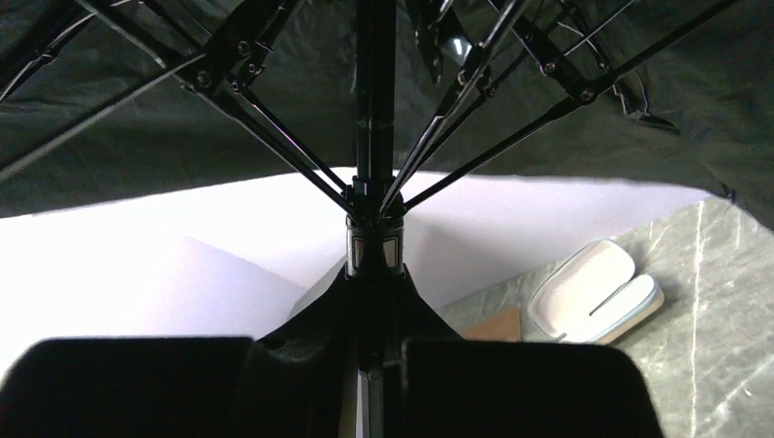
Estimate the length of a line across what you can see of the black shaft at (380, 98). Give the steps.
True span ≈ 1.0 cm
Opposite edges: (357, 98), (394, 99)
Apparent span = √((394 - 357)² + (99 - 98)²) = 37 px
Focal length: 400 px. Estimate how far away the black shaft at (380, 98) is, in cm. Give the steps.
Depth = focal length × true span / apparent span = 400 × 1.0 / 37 = 10.8 cm
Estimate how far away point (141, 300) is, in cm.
85.9
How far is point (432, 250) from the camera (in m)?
0.798
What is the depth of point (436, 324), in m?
0.084
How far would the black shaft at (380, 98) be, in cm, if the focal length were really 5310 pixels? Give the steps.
Depth = focal length × true span / apparent span = 5310 × 1.0 / 37 = 143.5 cm
